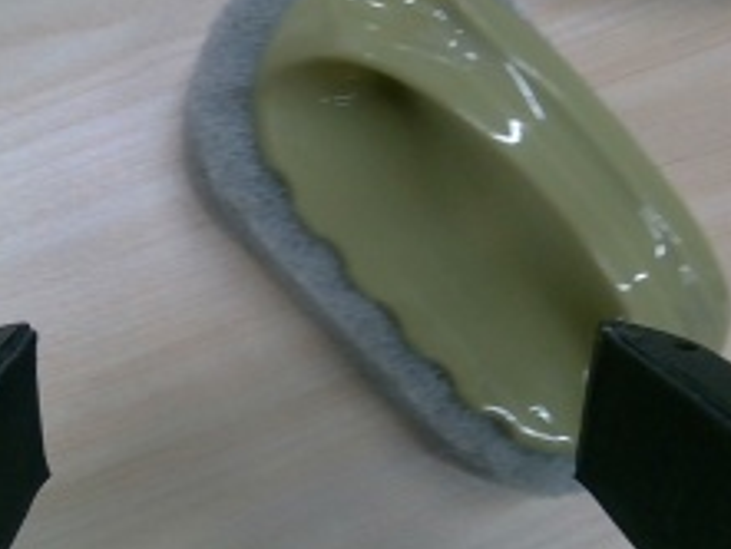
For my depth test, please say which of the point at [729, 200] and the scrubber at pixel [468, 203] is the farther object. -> The point at [729, 200] is the farther one.
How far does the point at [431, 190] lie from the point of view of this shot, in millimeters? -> About 156 mm from the camera.
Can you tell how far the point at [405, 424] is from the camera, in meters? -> It's about 0.179 m away.
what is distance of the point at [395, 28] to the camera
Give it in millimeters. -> Somewhere near 147 mm.
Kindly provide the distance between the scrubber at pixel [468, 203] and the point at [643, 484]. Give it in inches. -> Somewhere around 3.0 in.
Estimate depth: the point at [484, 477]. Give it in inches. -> Approximately 7.3 in.
